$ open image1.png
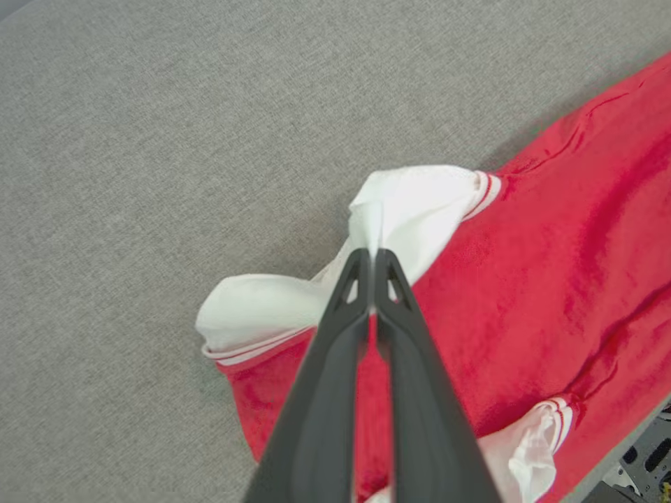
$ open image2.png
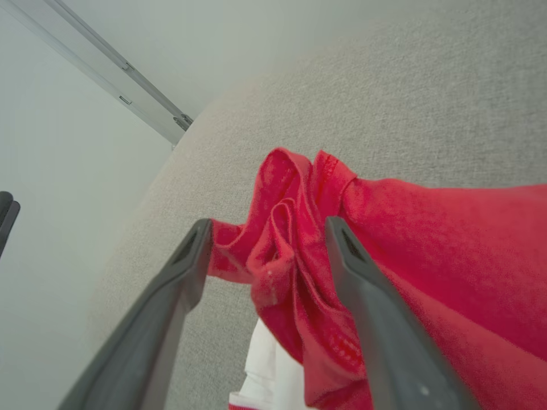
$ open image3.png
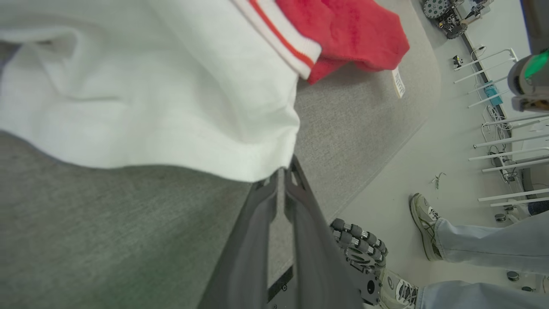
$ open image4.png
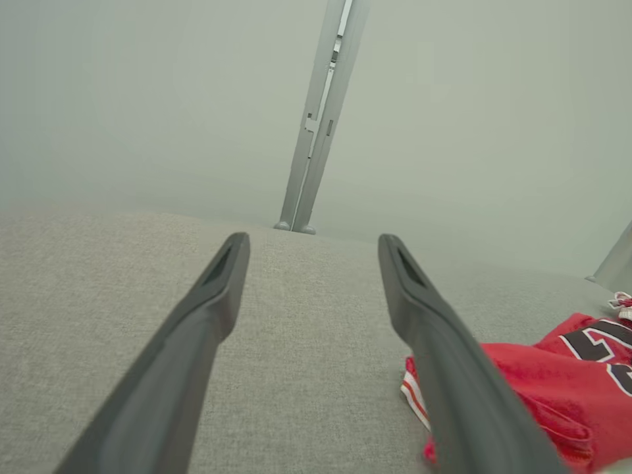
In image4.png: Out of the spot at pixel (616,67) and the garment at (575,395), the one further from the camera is the spot at pixel (616,67).
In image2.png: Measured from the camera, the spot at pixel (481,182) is 0.14 metres away.
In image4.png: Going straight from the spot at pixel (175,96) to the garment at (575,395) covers 0.73 metres.
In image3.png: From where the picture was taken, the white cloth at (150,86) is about 0.08 metres away.
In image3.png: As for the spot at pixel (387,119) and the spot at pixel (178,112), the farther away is the spot at pixel (387,119).
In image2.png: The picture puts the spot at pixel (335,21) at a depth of 0.63 metres.
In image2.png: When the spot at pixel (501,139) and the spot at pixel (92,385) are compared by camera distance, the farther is the spot at pixel (501,139).
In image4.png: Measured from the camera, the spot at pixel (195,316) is 0.07 metres away.
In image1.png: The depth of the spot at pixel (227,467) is 0.19 metres.
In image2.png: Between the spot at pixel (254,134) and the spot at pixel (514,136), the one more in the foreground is the spot at pixel (514,136).
